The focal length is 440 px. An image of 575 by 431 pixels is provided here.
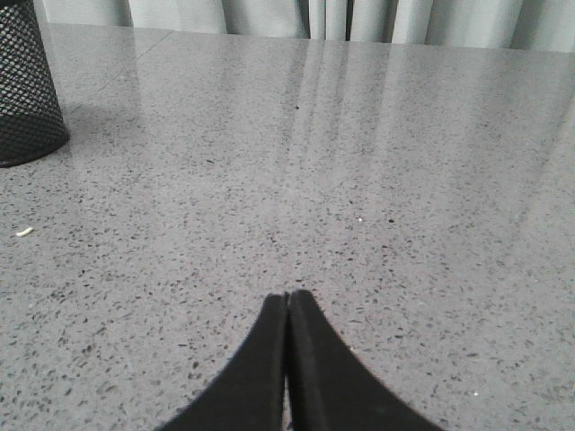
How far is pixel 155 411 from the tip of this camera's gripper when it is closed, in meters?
0.069

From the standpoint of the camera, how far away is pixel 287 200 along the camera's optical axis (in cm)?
26.2

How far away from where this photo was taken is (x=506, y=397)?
0.160 metres

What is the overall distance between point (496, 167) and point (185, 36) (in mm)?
428

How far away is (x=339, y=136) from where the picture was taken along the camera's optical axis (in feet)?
1.121

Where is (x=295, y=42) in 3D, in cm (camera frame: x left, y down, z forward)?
(-0.5, -21.1, 57.1)

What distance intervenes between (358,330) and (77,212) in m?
0.165

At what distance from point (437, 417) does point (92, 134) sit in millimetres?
290

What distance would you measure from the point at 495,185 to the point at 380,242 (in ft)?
0.348

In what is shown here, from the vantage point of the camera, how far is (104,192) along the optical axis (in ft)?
0.858

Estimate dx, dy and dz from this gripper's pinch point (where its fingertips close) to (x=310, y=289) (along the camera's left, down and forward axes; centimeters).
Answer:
(-0.8, 0.6, 8.4)

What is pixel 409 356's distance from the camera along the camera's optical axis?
0.174 metres

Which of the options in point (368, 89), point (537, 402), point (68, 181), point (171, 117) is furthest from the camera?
point (368, 89)

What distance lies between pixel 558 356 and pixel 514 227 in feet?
0.290

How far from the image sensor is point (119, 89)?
40.5 cm

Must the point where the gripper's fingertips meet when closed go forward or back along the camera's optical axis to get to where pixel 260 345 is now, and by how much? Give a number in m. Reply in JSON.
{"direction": "back", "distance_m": 0.031}

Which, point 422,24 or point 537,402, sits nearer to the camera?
point 537,402

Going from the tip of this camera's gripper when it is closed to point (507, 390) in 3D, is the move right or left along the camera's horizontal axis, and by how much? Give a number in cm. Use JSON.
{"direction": "right", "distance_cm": 7.9}

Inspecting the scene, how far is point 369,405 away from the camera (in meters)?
0.066

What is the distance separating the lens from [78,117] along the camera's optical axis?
349 mm

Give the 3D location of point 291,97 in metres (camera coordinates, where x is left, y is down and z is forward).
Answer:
(-0.001, -0.101, 0.407)

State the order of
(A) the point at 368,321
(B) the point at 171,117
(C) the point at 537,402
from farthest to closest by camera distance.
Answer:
1. (B) the point at 171,117
2. (A) the point at 368,321
3. (C) the point at 537,402

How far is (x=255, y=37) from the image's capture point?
0.586 meters

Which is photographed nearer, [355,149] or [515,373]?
[515,373]

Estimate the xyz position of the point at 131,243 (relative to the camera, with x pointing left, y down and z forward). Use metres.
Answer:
(0.080, 0.019, 0.223)

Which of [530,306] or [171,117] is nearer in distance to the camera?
[530,306]

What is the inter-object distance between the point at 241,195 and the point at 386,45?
0.404m
